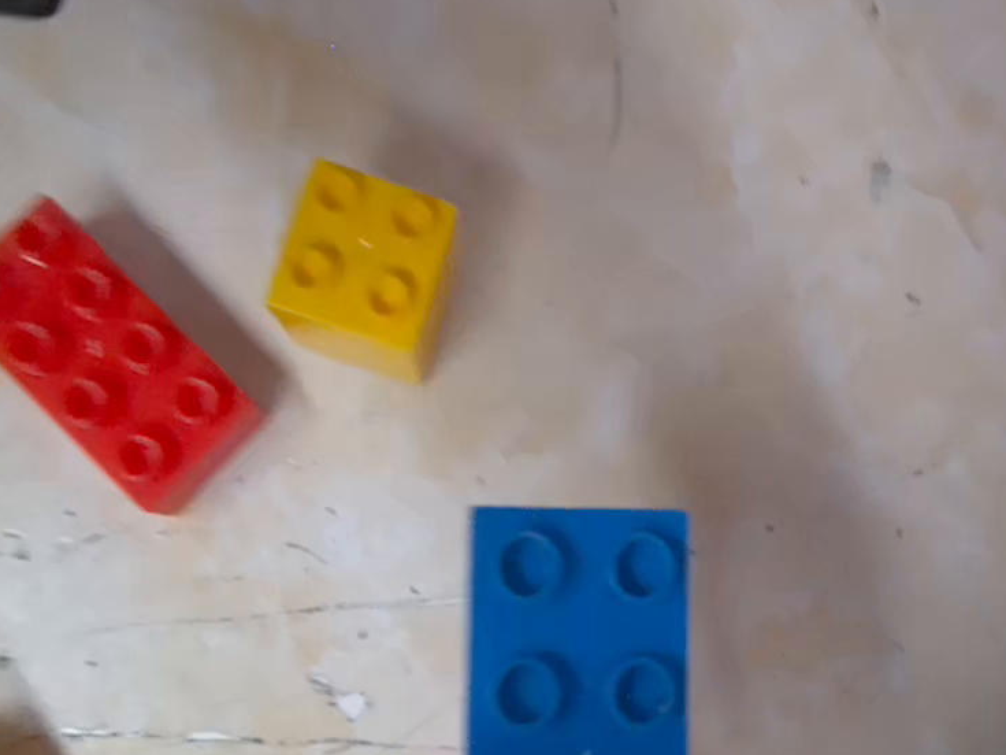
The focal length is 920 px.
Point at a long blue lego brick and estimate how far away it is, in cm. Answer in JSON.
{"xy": [576, 751], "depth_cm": 12.6}
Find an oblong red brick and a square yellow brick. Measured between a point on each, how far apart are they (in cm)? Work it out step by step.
Oblong red brick: at (100, 352), depth ≈ 20.1 cm
Square yellow brick: at (366, 263), depth ≈ 19.1 cm
Difference in the image plane ≈ 6.3 cm
Depth difference = 20.1 - 19.1 = 1.0 cm
Total distance = √(difference in the image plane² + depth difference²) = √(6.3² + 1.0²) = 6.4 cm
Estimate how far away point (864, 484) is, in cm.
23.9
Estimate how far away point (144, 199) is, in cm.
22.5
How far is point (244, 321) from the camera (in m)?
0.23
